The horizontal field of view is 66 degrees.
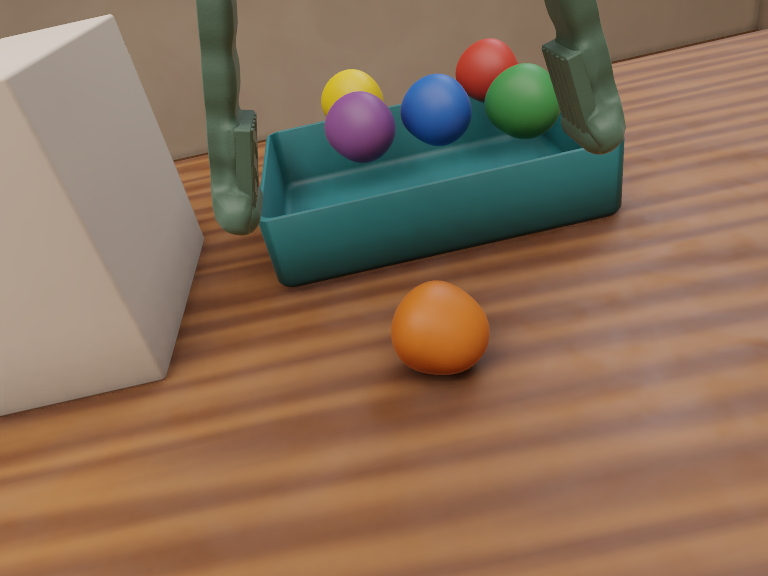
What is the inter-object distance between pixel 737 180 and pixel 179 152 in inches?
121.93

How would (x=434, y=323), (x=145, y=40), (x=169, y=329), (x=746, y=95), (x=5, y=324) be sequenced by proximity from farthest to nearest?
(x=145, y=40)
(x=746, y=95)
(x=169, y=329)
(x=5, y=324)
(x=434, y=323)

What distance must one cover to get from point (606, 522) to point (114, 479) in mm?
205

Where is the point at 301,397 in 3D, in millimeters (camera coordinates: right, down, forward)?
(-40, 53, 282)

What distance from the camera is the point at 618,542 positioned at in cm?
19.6

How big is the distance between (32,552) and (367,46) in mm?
3004

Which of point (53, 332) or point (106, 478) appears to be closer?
point (106, 478)

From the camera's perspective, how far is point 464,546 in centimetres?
20.5

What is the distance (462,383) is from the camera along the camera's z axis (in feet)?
0.887

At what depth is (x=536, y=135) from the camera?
1.157 feet

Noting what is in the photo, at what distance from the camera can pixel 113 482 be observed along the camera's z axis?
0.260m

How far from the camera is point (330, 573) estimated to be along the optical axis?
0.675ft

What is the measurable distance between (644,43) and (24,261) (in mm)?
3470

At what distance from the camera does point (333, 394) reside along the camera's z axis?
28.0 cm

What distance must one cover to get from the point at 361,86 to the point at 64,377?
0.849 feet

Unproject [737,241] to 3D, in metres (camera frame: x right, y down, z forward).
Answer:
(0.193, -0.025, 0.321)

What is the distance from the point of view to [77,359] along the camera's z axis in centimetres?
29.8

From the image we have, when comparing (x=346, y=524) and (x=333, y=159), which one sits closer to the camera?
(x=346, y=524)

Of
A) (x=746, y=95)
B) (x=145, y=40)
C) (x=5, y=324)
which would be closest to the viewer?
(x=5, y=324)

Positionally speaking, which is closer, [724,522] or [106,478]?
[724,522]

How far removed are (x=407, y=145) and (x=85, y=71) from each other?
253 mm

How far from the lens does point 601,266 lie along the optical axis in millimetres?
325

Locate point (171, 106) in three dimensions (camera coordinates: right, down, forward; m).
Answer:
(-1.077, -0.919, 2.975)
